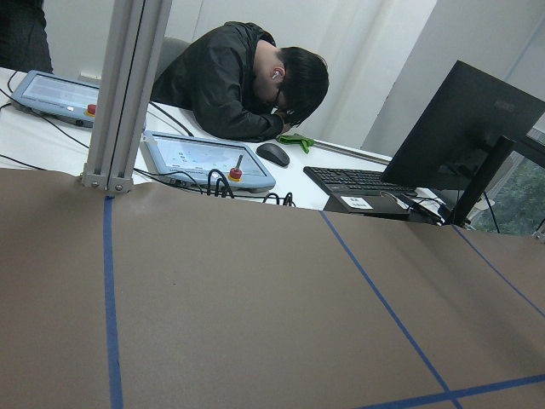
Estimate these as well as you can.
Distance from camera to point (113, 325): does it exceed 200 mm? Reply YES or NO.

YES

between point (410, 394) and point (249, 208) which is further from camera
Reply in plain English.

Ranking point (410, 394) and point (249, 208) by depth, the farther comes out as point (249, 208).

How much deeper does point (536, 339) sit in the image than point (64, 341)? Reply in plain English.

With point (64, 341) set to zero depth, point (536, 339) sits at 319 mm.

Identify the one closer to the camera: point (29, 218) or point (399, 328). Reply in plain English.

From the camera's viewpoint, the closer of point (29, 218) and point (399, 328) is point (29, 218).

